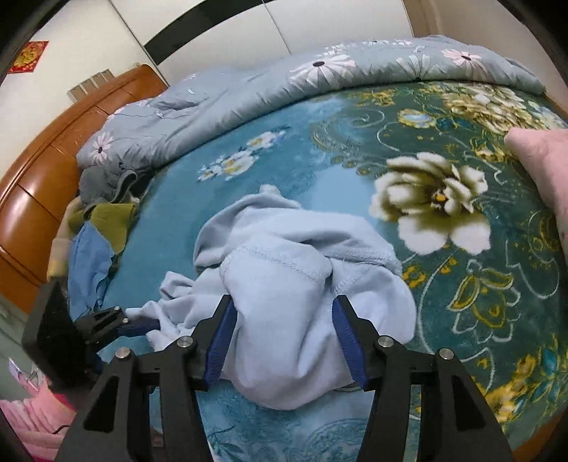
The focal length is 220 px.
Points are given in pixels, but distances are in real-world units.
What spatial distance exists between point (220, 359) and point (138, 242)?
0.477 meters

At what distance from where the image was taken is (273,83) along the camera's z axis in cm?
51.4

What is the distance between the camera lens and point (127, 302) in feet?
1.059

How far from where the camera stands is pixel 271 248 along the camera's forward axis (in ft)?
0.429

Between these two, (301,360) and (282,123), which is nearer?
(301,360)

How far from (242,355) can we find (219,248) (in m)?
0.104

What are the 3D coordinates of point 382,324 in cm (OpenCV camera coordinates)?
(6.0, 4.8, 11.6)

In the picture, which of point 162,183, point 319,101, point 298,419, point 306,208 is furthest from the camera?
point 162,183

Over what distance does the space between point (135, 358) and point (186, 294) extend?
13.7 cm

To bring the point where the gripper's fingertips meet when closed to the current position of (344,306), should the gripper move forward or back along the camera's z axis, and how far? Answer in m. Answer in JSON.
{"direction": "back", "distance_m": 0.028}

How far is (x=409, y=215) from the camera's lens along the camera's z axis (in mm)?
197

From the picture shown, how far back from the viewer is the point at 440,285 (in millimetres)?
149

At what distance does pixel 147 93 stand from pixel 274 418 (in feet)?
5.739

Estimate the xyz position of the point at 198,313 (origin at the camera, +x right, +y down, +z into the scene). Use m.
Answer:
(-0.068, 0.055, 0.159)

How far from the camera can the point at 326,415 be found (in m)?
0.133

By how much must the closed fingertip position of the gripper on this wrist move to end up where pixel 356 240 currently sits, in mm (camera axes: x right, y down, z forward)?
(45, -39, 5)

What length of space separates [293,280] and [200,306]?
0.285 ft

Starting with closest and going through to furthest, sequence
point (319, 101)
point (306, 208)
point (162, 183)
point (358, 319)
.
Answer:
point (358, 319) → point (306, 208) → point (319, 101) → point (162, 183)

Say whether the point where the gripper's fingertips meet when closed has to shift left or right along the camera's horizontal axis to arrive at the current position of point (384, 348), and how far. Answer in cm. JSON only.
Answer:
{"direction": "right", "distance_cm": 3.7}

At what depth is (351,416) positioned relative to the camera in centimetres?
12.5

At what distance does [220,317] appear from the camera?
9.4 centimetres

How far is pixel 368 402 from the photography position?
4.99 inches

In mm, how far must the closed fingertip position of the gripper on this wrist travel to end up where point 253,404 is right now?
118

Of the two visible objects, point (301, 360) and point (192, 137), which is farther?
point (192, 137)

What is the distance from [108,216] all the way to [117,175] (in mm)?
144

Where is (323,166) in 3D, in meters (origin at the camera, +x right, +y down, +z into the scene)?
(0.059, -0.115, 0.303)

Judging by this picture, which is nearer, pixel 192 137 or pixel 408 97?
pixel 408 97
